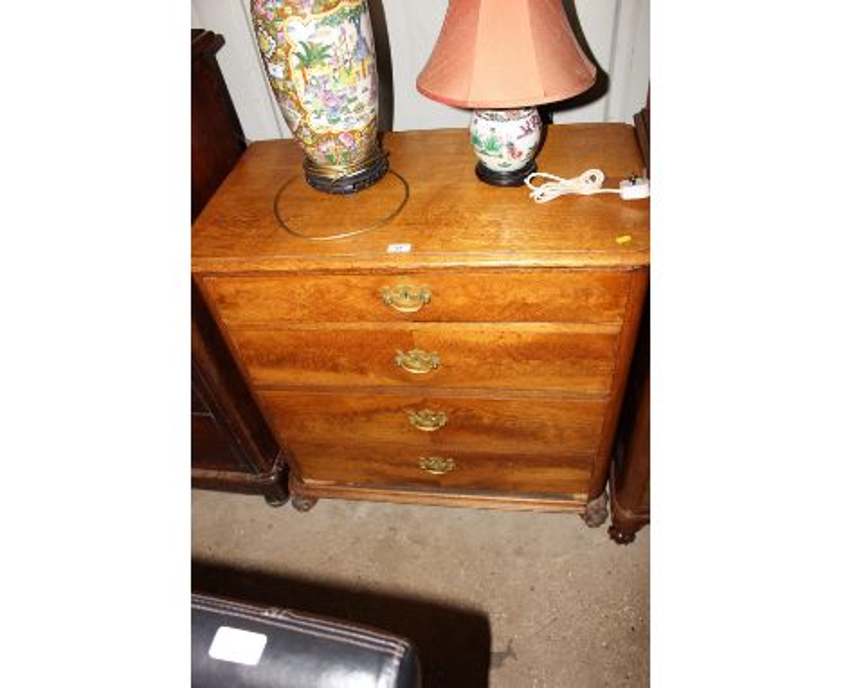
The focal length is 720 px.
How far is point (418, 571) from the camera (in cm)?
188.7
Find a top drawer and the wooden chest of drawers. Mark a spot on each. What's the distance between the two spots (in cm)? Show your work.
Top drawer: at (424, 299), depth: about 140.0 cm
Wooden chest of drawers: at (435, 323), depth: about 144.5 cm
Difference across the image: about 5.0 cm
Depth difference = 144.5 - 140.0 = 4.5 cm
Distance = sqrt(difference across the image^2 + depth difference^2) = sqrt(5.0^2 + 4.5^2) = 6.7 cm
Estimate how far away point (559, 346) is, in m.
1.444
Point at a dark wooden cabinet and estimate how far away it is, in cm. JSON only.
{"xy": [213, 364], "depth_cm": 170.3}
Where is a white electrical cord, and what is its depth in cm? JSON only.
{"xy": [582, 186], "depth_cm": 140.7}
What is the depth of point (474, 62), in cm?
125.5
